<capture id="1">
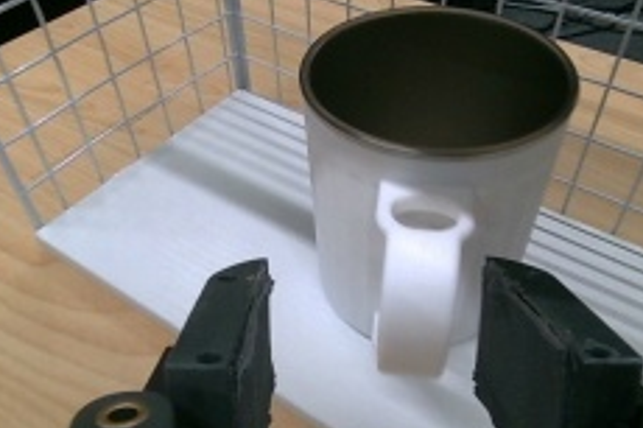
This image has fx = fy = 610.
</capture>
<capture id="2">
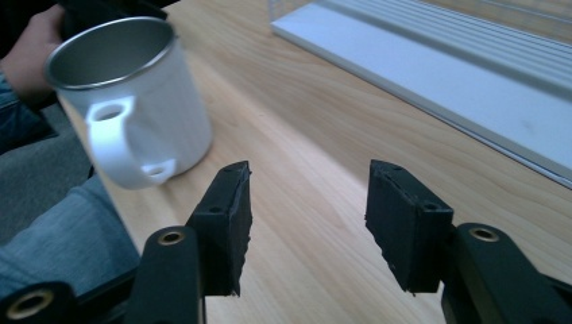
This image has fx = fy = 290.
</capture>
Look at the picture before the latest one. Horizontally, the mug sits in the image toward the right.
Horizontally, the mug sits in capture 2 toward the left.
